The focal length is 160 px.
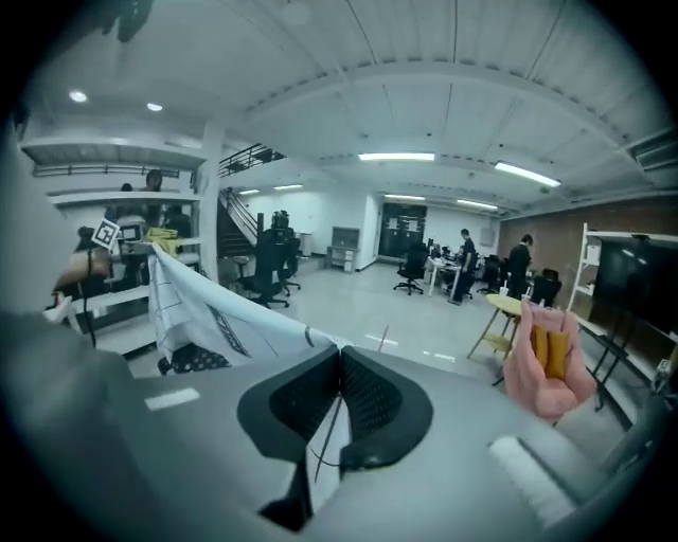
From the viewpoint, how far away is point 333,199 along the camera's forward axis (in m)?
4.460

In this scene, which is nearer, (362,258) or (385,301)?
(385,301)

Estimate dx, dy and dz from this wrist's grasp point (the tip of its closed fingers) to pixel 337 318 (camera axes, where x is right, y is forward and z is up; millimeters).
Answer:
(-82, 2001, -662)

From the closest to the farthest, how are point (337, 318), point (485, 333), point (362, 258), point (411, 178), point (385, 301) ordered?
point (485, 333) < point (337, 318) < point (385, 301) < point (411, 178) < point (362, 258)

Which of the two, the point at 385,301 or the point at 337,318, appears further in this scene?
the point at 385,301

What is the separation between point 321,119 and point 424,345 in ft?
10.824

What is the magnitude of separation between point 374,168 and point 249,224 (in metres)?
4.205

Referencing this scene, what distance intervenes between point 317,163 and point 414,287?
11.675 ft

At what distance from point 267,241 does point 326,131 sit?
6.770ft

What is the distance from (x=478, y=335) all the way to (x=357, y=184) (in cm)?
429.9

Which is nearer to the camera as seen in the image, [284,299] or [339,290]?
[284,299]

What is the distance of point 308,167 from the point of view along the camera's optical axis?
325.8 centimetres

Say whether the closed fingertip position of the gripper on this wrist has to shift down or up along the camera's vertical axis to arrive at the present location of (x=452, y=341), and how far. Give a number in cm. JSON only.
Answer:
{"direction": "down", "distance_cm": 90.9}

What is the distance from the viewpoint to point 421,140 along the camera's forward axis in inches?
77.98

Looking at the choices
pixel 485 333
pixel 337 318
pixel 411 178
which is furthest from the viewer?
pixel 411 178

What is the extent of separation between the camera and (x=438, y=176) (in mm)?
3146

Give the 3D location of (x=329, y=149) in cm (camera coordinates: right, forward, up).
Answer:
(-27.8, 275.9, 230.9)

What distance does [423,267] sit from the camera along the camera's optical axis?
315.4 cm

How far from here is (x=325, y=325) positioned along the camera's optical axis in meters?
1.912

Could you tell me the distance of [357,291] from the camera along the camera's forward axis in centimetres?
311.8

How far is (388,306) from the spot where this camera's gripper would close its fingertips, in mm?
2660

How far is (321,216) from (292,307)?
3.239m

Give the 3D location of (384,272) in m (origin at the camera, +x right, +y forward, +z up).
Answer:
(1.206, 4.710, -0.207)

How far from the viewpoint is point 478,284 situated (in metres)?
4.258

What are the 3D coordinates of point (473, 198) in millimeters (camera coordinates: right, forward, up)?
(3545, 3488, 1851)

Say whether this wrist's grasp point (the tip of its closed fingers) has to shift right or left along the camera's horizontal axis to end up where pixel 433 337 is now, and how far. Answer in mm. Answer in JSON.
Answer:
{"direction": "right", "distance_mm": 1156}

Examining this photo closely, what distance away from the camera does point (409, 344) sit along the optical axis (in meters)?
1.651
